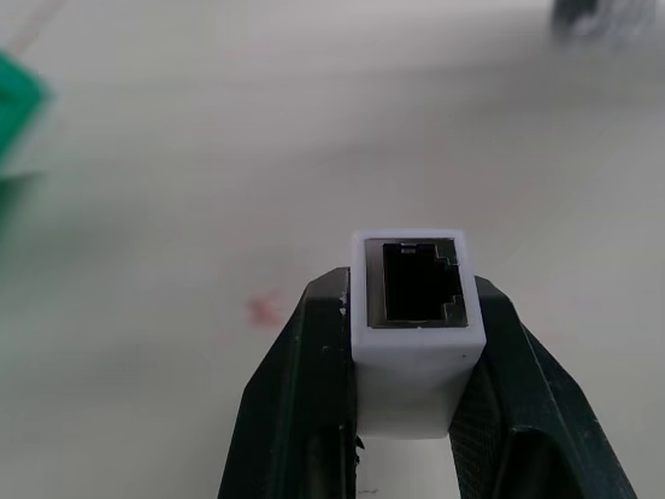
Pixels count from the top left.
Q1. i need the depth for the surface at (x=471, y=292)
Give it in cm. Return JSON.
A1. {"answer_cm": 6.9}

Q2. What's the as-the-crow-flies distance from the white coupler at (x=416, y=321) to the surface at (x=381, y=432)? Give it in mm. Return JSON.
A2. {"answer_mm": 24}

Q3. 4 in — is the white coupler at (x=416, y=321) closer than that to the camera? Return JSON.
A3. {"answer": true}

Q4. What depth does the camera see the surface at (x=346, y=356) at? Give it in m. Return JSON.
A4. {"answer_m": 0.066}

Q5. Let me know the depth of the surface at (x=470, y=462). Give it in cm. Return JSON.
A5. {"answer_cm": 7.1}

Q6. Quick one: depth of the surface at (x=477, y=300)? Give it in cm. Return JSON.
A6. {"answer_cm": 6.9}

